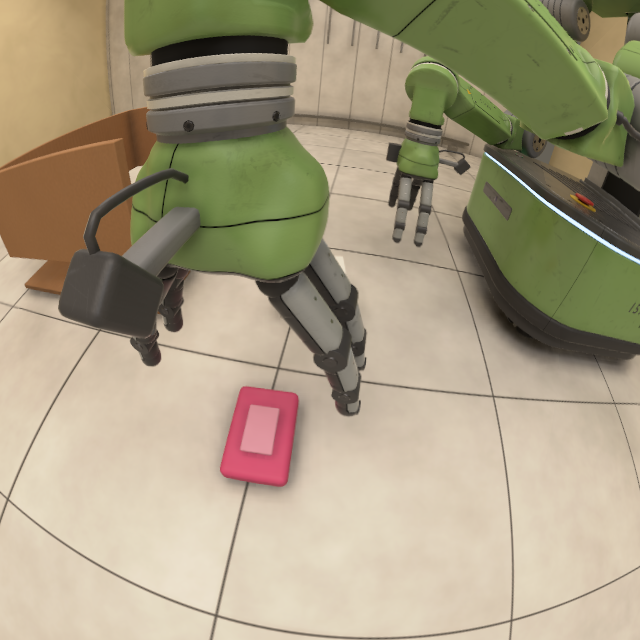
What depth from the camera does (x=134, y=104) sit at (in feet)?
5.14

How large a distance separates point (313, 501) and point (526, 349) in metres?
0.42

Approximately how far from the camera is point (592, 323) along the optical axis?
0.34 m

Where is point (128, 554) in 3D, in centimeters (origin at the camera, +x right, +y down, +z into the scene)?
(-19.2, 23.5, 19.9)

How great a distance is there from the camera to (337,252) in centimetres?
58.7

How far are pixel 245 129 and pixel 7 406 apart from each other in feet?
1.71

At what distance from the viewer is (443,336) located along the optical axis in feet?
1.47

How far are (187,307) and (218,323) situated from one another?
0.07 m

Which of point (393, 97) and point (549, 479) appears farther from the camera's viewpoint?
point (393, 97)

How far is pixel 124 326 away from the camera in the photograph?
64 millimetres

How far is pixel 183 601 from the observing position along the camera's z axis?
0.585 ft

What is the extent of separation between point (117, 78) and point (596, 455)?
9.763 feet

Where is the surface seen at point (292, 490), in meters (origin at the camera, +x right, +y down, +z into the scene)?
(-0.028, 0.173, 0.278)

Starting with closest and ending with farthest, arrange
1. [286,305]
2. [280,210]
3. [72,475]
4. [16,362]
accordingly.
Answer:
[280,210] → [286,305] → [72,475] → [16,362]

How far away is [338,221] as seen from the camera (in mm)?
684

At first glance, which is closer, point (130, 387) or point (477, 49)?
point (477, 49)

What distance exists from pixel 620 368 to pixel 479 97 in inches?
23.85

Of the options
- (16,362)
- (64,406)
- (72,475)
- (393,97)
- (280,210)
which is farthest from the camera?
(393,97)

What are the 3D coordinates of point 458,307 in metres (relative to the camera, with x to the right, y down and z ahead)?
(0.244, -0.022, 0.500)

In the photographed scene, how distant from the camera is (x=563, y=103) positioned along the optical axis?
9.4 cm

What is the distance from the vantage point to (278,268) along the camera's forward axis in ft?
0.37

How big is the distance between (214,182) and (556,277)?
1.449 ft

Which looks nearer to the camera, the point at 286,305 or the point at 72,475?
the point at 286,305
